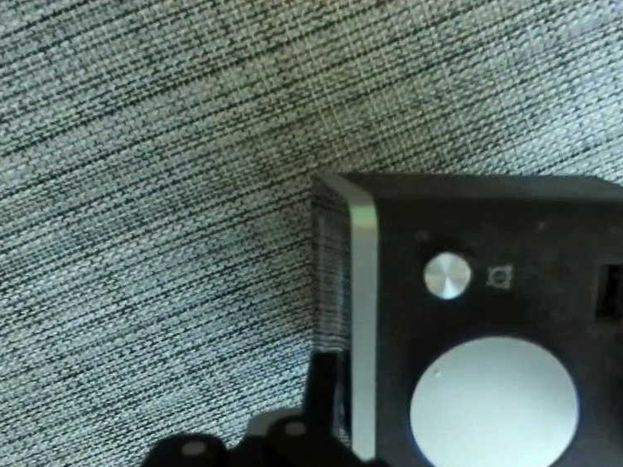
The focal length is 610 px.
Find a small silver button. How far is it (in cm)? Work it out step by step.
Position in the image: (448, 273)
Opposite edges: (431, 292), (464, 259)
Size in the image = sqrt((464 - 431)^2 + (292 - 259)^2) = 47 px
Actual size ≈ 1.1 cm
Distance from the camera = focal length * actual size / size in the image = 610 * 1.1 / 47 = 14.3 cm
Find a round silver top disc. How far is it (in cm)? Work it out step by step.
Position in the image: (496, 402)
Opposite edges: (411, 411), (578, 411)
Size in the image = 578 - 411 = 167 px
Actual size ≈ 4.0 cm
Distance from the camera = focal length * actual size / size in the image = 610 * 4.0 / 167 = 14.6 cm
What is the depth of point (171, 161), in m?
0.196
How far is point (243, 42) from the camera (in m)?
0.183
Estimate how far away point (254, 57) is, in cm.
18.5
